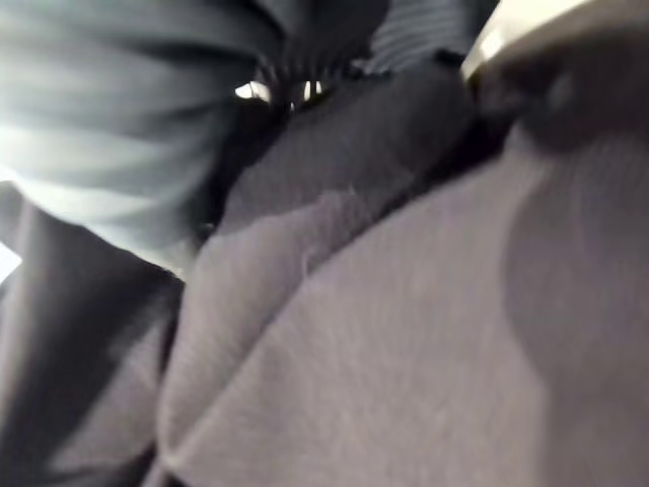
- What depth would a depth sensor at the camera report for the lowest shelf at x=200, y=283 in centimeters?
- The camera can't see the lowest shelf from here.
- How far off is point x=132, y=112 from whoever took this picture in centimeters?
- about 5.5 cm
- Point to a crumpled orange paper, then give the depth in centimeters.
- There isn't a crumpled orange paper in this view.
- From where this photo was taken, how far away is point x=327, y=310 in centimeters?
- about 6.5 cm
